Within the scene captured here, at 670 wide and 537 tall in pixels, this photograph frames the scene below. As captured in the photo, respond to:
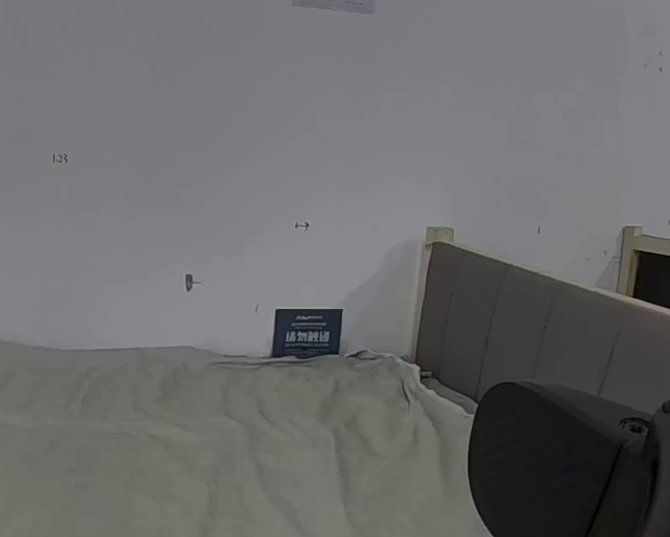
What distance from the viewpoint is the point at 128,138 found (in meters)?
1.058

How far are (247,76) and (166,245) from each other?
1.525 ft

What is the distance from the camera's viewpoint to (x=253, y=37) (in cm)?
109.4

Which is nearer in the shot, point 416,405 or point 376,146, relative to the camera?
point 416,405

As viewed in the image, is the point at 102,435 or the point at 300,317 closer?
the point at 102,435

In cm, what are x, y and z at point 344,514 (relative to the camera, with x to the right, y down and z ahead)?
(3.0, 34.2, 64.5)

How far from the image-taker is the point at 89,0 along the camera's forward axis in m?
0.949

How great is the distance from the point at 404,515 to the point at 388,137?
2.980ft

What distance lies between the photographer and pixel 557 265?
4.940 ft

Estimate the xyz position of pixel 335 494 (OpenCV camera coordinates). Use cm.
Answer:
(1.5, 33.1, 68.7)

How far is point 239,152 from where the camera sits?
114.6 cm

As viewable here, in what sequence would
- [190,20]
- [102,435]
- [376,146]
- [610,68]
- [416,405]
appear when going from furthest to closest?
[610,68] → [376,146] → [190,20] → [416,405] → [102,435]

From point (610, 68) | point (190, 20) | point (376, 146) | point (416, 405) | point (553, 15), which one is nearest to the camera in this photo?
point (416, 405)

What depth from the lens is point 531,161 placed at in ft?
4.601

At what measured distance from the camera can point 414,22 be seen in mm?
1211

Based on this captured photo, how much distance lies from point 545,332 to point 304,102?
0.773 m

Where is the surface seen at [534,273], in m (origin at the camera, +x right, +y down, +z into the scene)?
(0.358, 0.022, 0.853)

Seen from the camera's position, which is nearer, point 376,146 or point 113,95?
point 113,95

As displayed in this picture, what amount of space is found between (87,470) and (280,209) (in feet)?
2.508

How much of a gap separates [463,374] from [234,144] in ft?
2.440

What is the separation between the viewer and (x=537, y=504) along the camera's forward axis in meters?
0.083

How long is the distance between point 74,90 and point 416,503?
1.108 meters

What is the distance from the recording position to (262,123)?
3.764 ft
